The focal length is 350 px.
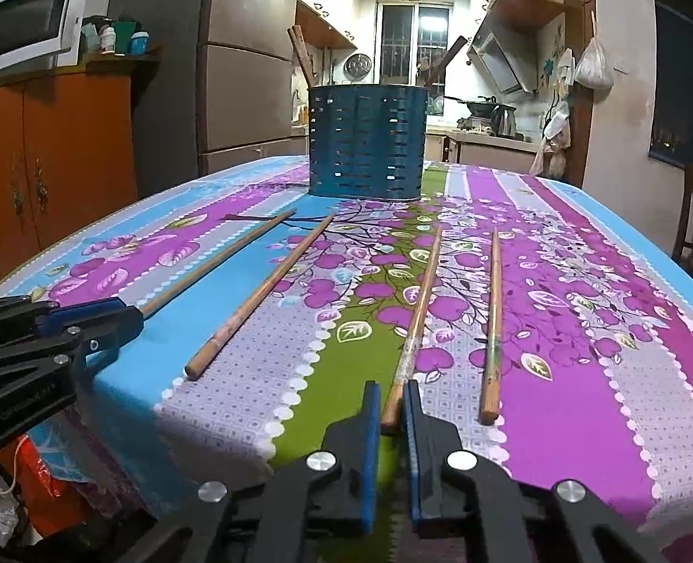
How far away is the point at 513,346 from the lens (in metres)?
0.158

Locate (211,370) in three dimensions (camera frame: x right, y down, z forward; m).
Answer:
(-0.063, 0.039, 0.149)

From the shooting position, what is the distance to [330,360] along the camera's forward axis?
0.155 m

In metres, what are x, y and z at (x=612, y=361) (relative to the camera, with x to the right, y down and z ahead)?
(0.138, 0.040, 0.141)

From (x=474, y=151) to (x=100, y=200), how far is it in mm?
1643

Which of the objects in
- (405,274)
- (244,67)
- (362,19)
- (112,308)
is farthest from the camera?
(362,19)

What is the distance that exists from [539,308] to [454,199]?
272mm

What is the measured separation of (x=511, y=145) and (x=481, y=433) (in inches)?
71.39

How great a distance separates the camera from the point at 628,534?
38 mm

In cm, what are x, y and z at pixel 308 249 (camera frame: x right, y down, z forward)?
(-3.0, -2.5, 27.5)

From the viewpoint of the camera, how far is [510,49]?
70.90 inches

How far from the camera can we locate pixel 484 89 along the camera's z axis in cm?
296.7

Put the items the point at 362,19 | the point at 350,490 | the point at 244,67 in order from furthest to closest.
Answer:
the point at 362,19, the point at 244,67, the point at 350,490

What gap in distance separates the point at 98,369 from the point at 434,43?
3983 millimetres

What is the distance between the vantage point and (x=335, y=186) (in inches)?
16.85

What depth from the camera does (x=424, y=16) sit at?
2875 millimetres

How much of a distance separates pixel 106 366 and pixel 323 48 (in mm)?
3777

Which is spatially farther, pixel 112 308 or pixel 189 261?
pixel 189 261

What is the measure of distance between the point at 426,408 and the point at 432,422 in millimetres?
34

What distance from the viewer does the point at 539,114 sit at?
1.838 meters

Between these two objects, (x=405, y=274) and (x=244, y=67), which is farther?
(x=244, y=67)

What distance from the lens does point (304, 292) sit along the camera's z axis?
0.697 ft

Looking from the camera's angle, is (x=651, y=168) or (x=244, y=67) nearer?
(x=244, y=67)
